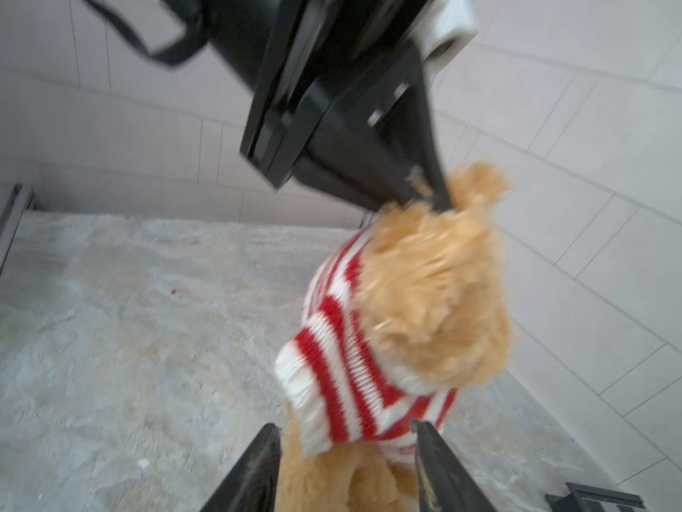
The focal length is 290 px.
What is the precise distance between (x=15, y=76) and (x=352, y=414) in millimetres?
636

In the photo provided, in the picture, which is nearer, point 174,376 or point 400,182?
point 400,182

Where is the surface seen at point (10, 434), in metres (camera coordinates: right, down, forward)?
(-0.284, 0.143, 0.236)

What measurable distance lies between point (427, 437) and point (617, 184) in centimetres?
57.8

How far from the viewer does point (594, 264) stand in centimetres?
47.5

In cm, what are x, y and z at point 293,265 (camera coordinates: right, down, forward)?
(-9.5, 2.1, 57.9)

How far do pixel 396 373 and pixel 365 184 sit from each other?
7.7 centimetres

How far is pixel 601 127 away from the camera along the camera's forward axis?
1.555ft

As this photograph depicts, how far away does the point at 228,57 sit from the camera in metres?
0.122

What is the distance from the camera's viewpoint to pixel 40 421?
0.822ft

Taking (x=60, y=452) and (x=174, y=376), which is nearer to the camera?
(x=60, y=452)

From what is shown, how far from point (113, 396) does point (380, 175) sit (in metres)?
0.341

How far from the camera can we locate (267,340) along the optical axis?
0.408 meters

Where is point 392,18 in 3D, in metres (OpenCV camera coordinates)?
(0.020, -0.085, 0.117)

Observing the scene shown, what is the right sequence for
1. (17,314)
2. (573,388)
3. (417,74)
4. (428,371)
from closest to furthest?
(428,371) → (417,74) → (17,314) → (573,388)

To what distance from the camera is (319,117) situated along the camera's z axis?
109mm

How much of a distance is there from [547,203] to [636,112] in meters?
0.155

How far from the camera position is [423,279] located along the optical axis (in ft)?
0.358

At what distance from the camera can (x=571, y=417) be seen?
0.492 meters

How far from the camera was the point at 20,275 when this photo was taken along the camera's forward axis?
0.358 meters

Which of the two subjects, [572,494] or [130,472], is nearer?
[130,472]

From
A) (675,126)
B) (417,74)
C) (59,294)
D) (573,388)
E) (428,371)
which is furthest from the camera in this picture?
(573,388)

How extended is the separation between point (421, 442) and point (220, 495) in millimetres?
53
